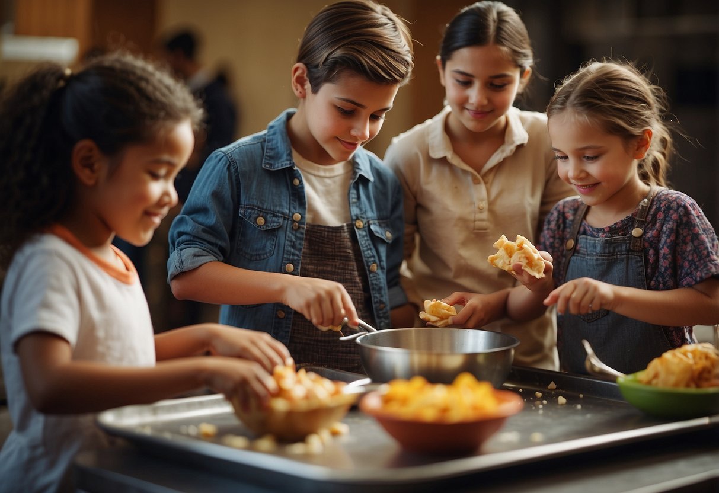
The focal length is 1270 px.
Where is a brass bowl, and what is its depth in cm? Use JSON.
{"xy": [293, 415], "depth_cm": 144.6}
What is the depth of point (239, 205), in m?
2.00
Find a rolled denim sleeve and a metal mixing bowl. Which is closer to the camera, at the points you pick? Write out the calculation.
Rolled denim sleeve: pixel (205, 218), depth: about 195.4 cm
Metal mixing bowl: pixel (436, 354), depth: about 164.7 cm
Comparison: 164.7 < 195.4
Closer: metal mixing bowl
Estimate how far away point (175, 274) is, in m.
1.93
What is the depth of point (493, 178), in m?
2.23
